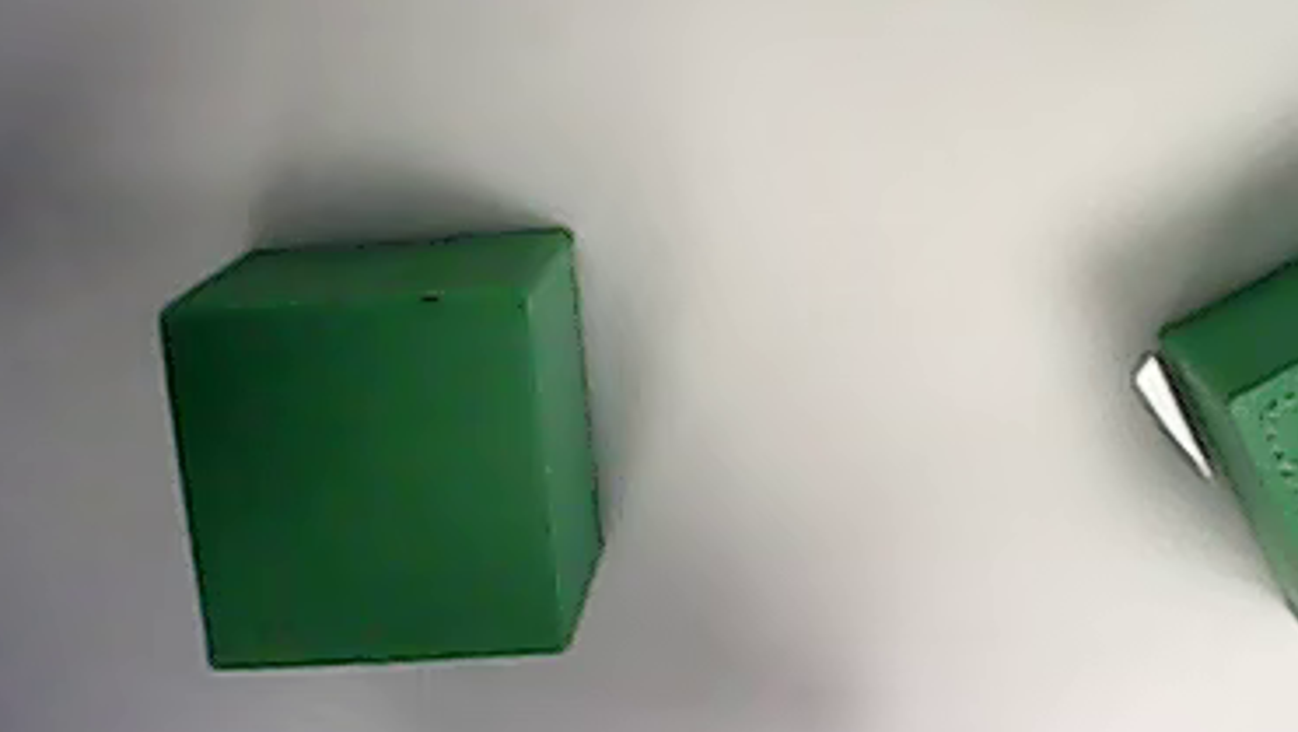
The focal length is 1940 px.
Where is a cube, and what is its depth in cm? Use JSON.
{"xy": [379, 401], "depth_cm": 10.4}
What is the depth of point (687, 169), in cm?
11.7
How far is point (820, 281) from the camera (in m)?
0.12
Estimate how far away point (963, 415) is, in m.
0.12
